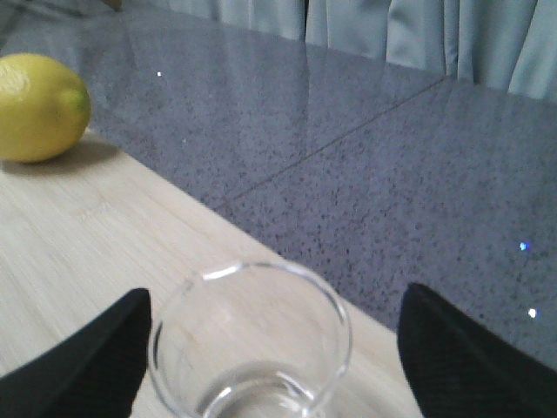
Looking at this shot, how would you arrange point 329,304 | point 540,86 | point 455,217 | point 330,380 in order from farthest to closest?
point 540,86 > point 455,217 > point 329,304 > point 330,380

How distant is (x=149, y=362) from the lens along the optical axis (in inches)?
4.19

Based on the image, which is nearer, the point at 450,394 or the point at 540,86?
the point at 450,394

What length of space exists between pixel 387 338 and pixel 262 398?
5.3 cm

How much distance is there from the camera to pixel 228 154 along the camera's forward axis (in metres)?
0.329

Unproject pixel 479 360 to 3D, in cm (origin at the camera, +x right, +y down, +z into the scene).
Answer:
(3.6, 2.9, 7.7)

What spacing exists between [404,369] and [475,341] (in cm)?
3.5

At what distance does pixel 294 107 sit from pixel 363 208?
0.553 ft

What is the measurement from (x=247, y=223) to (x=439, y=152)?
0.162 meters

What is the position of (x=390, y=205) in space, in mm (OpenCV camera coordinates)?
(69, 4, 269)

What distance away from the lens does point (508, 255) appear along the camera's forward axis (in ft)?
0.751

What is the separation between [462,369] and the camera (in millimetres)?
83

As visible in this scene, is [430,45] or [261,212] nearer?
[261,212]

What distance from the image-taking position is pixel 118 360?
0.089 m

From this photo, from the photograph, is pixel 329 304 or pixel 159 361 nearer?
pixel 159 361

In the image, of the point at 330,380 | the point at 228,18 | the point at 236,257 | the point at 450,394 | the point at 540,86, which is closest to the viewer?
the point at 450,394

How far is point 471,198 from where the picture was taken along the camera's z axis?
272mm

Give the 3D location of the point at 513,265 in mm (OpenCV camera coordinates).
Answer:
(120, 34, 223)

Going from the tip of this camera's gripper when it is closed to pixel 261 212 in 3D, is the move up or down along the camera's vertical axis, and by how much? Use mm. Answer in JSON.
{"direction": "up", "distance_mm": 24}

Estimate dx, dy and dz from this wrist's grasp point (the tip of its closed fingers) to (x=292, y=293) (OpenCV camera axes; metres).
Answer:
(0.004, 0.010, 0.070)

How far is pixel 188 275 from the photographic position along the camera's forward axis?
0.652 feet

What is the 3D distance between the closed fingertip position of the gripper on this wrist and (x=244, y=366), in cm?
5.4

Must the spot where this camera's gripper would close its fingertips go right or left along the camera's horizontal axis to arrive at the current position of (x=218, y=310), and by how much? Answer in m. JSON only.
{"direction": "left", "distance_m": 0.028}

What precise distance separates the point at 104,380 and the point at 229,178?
22.1 centimetres

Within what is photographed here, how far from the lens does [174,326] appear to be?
0.171 m

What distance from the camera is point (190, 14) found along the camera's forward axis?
0.734 metres

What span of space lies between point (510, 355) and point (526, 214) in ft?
0.680
